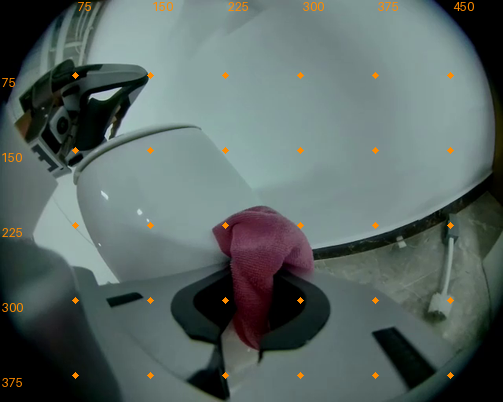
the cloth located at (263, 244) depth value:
8.1 centimeters.
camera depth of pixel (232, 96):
22.4 centimeters.
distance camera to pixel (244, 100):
22.4 centimeters.
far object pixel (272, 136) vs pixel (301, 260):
Pixel (272, 136).
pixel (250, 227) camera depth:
9.2 centimeters.
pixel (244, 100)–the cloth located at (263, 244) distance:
30.3 centimeters.
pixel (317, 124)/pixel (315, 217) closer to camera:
Pixel (317, 124).
